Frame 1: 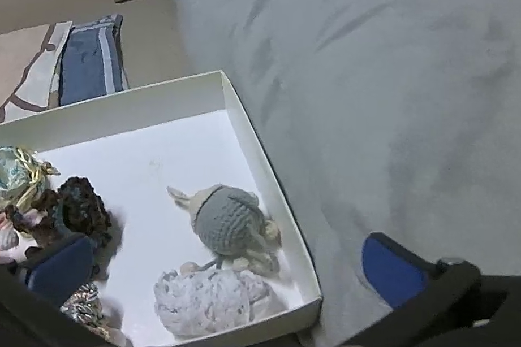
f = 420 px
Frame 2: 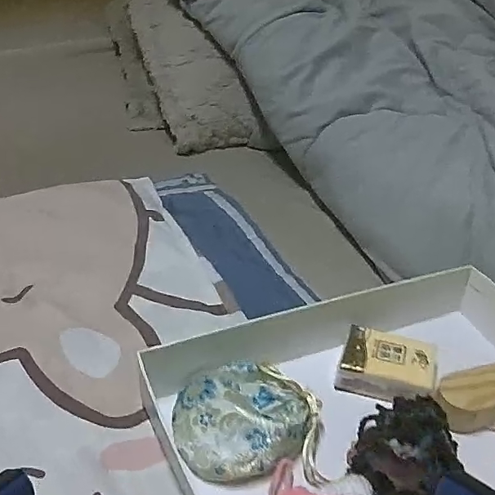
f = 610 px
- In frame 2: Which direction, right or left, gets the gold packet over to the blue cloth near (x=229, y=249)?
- left
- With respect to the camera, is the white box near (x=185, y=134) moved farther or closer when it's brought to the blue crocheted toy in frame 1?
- closer
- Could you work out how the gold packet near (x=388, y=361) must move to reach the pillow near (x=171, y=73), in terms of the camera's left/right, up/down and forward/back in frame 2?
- left: 20.4 centimetres / up: 39.0 centimetres / forward: 36.5 centimetres
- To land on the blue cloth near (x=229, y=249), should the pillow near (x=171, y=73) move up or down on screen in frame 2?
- down
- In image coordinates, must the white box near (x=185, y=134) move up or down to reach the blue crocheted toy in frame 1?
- down
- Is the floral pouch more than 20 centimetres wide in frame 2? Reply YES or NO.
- NO
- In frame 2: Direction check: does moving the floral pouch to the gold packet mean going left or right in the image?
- right
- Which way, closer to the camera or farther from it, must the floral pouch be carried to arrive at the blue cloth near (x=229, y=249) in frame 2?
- farther
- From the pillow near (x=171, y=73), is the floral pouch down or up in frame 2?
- down
